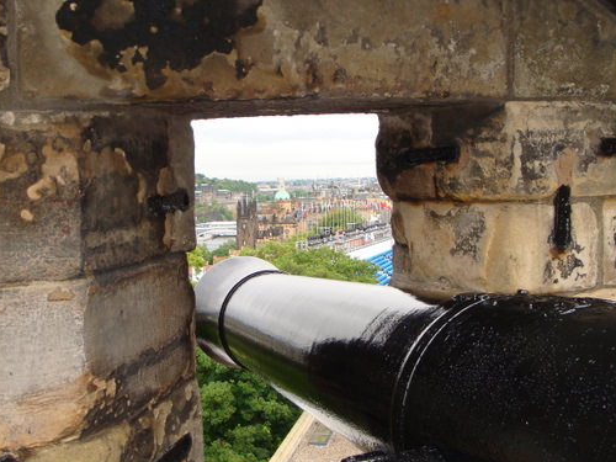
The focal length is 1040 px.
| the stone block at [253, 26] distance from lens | 2.42 m. |
